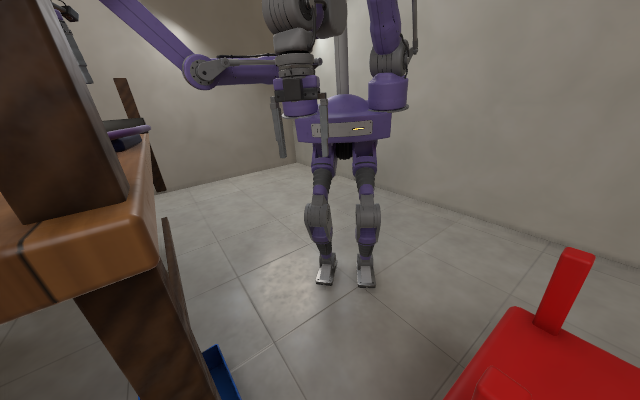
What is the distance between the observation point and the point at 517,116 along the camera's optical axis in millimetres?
1242

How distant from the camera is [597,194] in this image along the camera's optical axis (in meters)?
1.09

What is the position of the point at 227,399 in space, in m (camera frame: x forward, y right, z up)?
(0.690, -0.282, -0.608)

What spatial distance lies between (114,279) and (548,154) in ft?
5.63

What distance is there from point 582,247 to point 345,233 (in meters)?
1.25

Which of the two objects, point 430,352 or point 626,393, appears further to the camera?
point 430,352

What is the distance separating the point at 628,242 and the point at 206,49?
347.8 centimetres

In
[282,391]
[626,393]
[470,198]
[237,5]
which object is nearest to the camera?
[626,393]

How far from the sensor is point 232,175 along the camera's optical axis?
9.665 ft

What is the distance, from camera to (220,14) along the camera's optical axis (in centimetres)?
239.9

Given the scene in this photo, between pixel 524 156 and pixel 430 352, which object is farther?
pixel 524 156

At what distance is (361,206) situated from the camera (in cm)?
87.7

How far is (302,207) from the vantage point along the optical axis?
6.371 feet

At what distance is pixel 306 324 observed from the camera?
91.1cm

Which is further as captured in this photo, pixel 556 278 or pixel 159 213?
pixel 159 213

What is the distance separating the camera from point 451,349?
78.2 centimetres

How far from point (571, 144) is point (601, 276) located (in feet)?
2.05

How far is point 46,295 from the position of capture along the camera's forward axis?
0.485ft

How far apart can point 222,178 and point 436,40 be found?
8.410ft

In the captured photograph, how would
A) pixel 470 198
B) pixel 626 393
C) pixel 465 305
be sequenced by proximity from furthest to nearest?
pixel 470 198, pixel 465 305, pixel 626 393

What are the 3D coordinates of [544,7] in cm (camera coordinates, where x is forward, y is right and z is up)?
(105.6, 104.7, 89.8)

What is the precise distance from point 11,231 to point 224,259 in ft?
4.23

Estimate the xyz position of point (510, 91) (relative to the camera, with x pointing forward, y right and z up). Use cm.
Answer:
(123.6, 104.1, 59.3)
